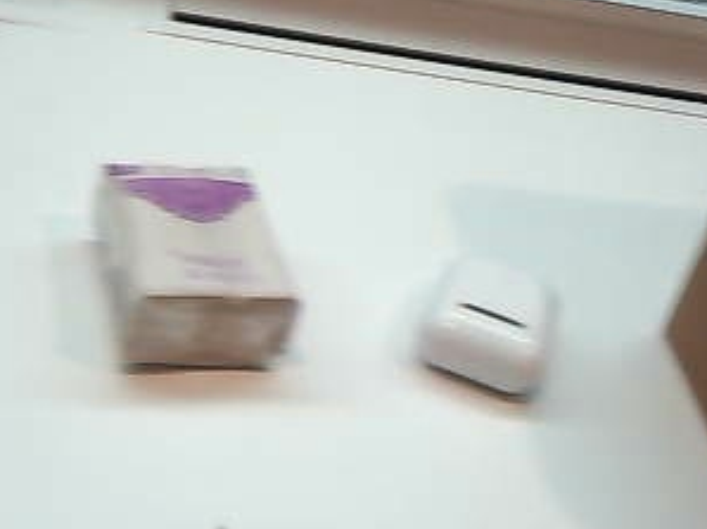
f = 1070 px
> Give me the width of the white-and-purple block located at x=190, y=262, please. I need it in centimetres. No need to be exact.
6 centimetres
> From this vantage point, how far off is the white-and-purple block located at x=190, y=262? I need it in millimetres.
319 millimetres
